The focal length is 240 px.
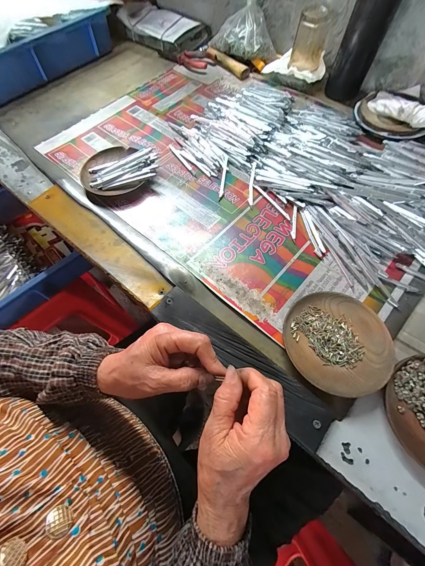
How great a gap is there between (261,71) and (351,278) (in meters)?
0.51

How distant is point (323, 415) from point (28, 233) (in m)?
0.69

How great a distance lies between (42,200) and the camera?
38.5cm

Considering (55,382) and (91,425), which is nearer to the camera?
(55,382)

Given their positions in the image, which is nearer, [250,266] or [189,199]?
[250,266]

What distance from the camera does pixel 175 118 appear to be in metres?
0.49

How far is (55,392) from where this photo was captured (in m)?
0.23

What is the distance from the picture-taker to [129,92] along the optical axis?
52.4cm

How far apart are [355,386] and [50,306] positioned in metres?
0.55

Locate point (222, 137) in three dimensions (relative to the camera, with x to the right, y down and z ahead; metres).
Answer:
(0.015, -0.254, 0.434)

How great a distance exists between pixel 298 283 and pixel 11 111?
670mm

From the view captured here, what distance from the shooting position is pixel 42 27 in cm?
49.4

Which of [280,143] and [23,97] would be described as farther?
[23,97]

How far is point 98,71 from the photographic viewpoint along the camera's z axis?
1.827ft

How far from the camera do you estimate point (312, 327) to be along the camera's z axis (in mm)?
283

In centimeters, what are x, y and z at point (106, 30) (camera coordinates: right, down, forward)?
(-24.3, -57.1, 56.0)

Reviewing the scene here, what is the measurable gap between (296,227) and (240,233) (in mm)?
82

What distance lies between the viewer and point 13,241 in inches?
20.47

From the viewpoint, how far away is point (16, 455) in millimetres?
182

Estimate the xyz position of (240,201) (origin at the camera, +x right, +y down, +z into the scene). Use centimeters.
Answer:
(4.4, -12.9, 39.3)

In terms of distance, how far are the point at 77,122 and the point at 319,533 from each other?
1.03 meters

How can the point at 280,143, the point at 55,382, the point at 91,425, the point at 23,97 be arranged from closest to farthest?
the point at 55,382 < the point at 91,425 < the point at 280,143 < the point at 23,97

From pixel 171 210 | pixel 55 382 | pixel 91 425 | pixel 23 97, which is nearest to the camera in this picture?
pixel 55 382
